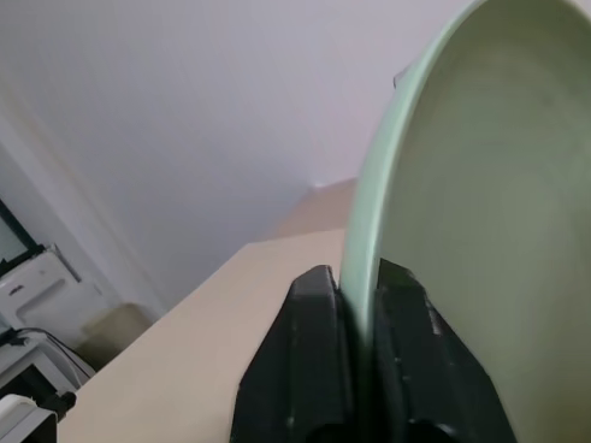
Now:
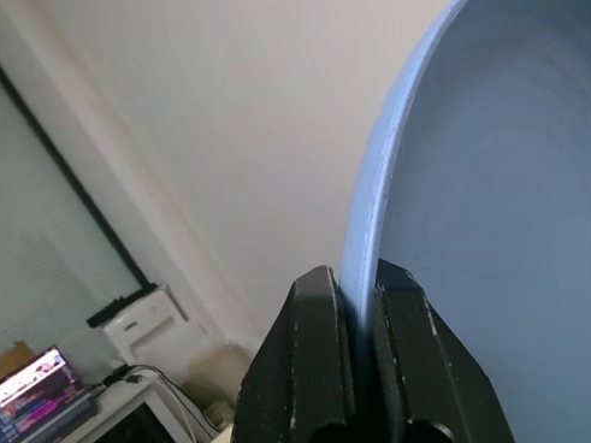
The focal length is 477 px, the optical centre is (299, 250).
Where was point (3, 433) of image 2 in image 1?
out of view
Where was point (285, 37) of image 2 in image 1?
out of view
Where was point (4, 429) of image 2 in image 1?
out of view
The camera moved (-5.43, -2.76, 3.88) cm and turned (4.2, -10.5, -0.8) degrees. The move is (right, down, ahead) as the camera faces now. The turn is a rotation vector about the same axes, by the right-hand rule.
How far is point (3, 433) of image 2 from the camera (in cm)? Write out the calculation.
Same point in image 1: out of view, so can't triangulate
Depth ≈ 132.9 cm
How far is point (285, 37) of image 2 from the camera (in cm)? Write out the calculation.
Same point in image 1: out of view, so can't triangulate
Depth ≈ 83.8 cm
